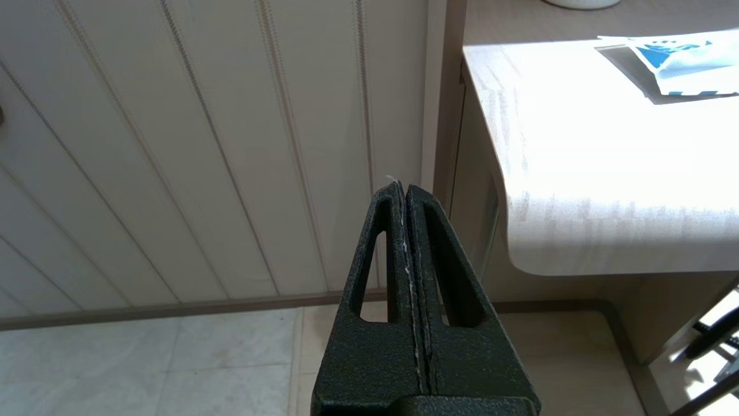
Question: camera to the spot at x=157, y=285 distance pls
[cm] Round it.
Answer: 105 centimetres.

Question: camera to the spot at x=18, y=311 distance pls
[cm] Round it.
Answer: 114 centimetres.

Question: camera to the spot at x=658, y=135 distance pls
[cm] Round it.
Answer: 32 centimetres.

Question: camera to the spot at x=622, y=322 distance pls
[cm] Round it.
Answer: 105 centimetres.

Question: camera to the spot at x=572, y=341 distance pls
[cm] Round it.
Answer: 104 centimetres.

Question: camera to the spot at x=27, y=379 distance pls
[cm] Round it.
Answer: 110 centimetres.

